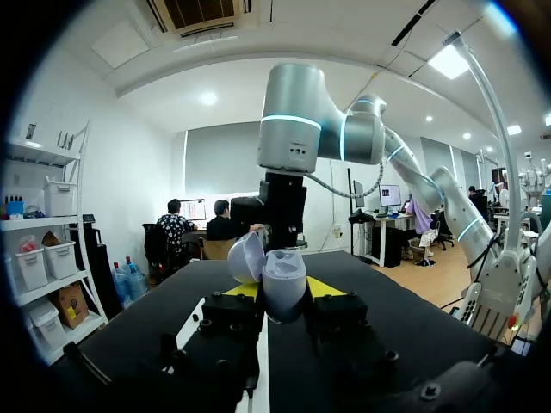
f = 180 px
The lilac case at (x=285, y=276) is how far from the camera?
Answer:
0.09 metres
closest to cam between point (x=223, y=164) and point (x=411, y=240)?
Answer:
Point (x=411, y=240)
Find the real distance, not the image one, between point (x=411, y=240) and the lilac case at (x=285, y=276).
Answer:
2.92 metres
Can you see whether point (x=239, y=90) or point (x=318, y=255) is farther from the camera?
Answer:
Point (x=239, y=90)
